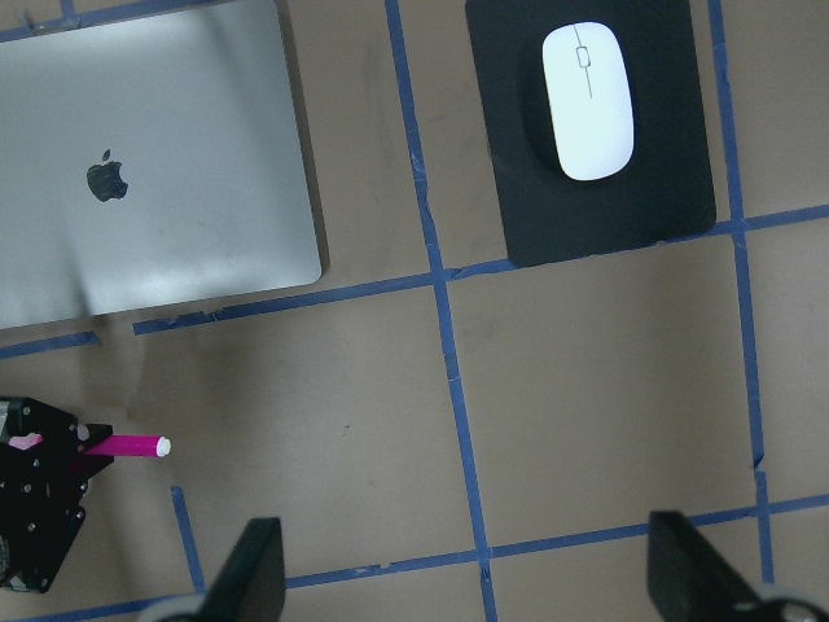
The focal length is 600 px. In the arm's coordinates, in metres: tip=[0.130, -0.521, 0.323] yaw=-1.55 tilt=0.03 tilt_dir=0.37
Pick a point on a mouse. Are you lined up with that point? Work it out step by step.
Mouse: at (586, 74)
Spot straight below the gripper: (439, 353)
Offset right in the image ~ 0.109 m
Offset up in the image ~ 0.204 m
Image right, in the arm's axes = (cos(yaw), sin(yaw)) = (cos(-1.55), sin(-1.55)) = (0.021, -1.000)
Image up, in the arm's axes = (-sin(yaw), cos(yaw)) = (1.000, 0.021)
Move = offset right * image right + offset up * image up = 0.109 * (0.021, -1.000) + 0.204 * (1.000, 0.021) = (0.206, -0.105) m
Goal = tip + move = (0.130, -0.521) + (0.206, -0.105) = (0.336, -0.626) m
Distance to move = sqrt(0.206**2 + (-0.105)**2) = 0.231 m
Lined up (within 0.02 m)? 0.231 >= 0.02, so no
